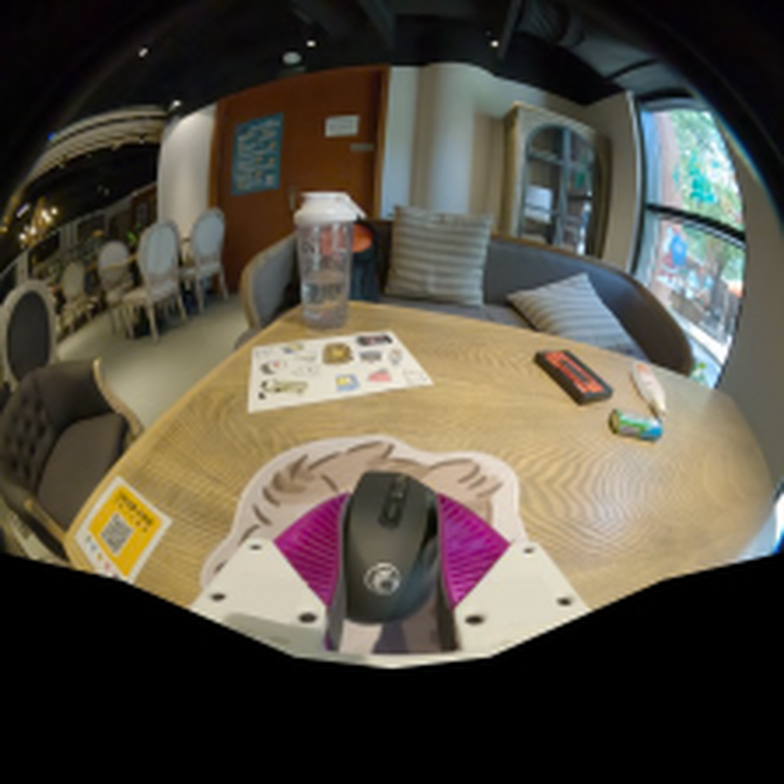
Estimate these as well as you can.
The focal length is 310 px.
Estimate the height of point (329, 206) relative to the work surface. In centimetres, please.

~20.3 centimetres

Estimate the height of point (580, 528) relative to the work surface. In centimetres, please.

~0.0 centimetres

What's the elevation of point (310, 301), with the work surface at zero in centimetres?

~5.1 centimetres

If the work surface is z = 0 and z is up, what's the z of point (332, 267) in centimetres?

~10.7 centimetres

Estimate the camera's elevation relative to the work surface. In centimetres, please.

~20.8 centimetres

